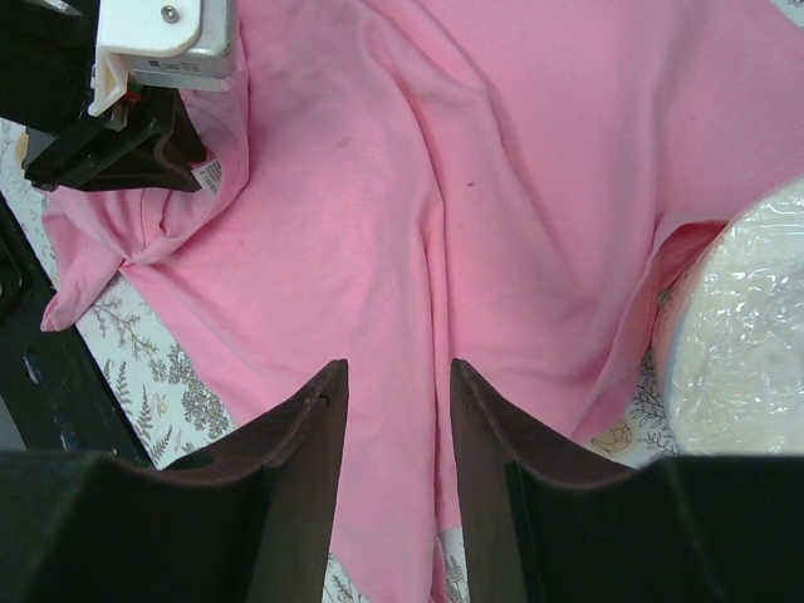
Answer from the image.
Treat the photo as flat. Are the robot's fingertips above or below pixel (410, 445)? Above
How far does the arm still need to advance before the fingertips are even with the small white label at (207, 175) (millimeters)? Approx. 189 mm
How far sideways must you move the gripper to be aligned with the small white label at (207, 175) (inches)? 4.9 in to the left
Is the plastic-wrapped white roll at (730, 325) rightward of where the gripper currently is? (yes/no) Yes
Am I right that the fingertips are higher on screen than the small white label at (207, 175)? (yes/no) No
